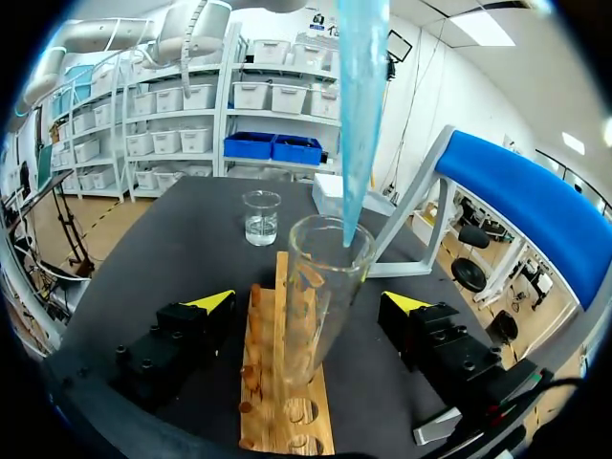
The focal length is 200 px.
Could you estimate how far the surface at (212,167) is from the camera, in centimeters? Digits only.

183.4

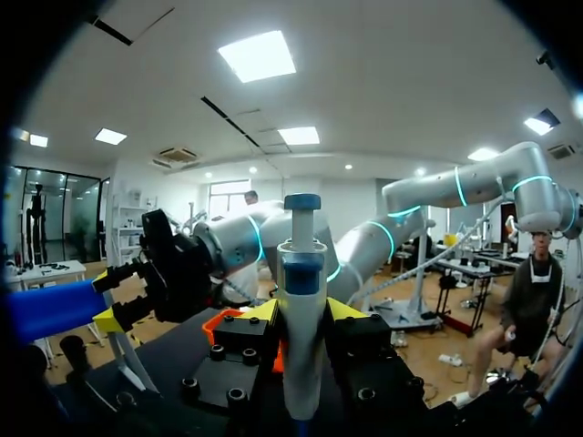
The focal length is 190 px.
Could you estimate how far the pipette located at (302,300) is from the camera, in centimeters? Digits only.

8.9

